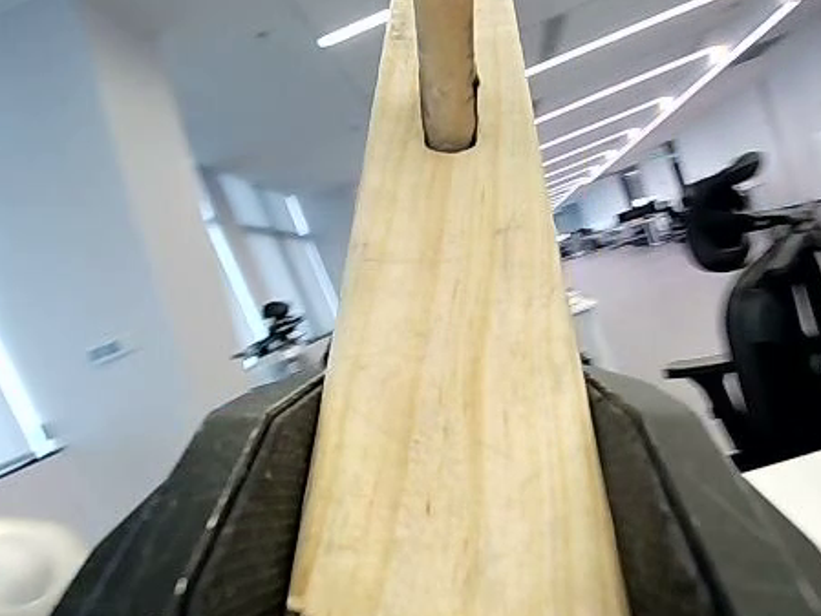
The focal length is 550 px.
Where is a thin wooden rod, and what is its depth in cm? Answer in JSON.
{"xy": [439, 8], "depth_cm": 9.9}
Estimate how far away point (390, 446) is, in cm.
7.7
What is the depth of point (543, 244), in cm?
9.7
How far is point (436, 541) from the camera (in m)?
0.07
